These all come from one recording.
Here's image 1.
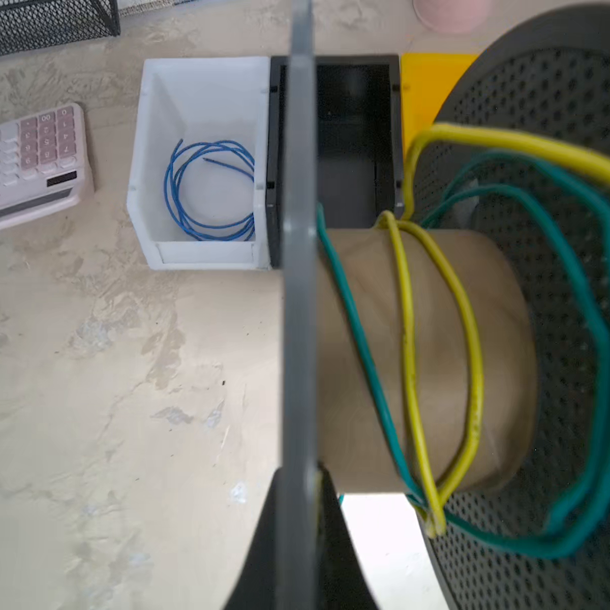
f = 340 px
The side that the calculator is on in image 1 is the left.
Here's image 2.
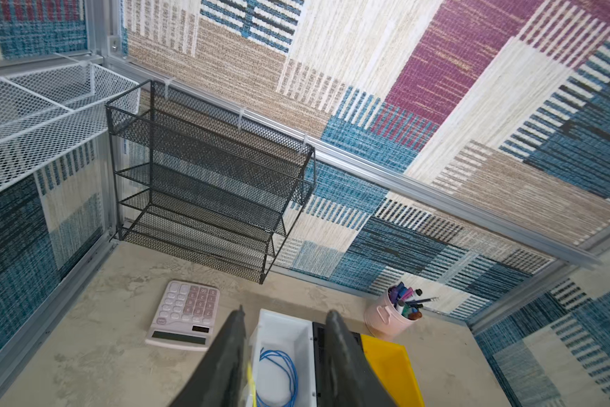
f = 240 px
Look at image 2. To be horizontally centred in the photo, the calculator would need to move right.
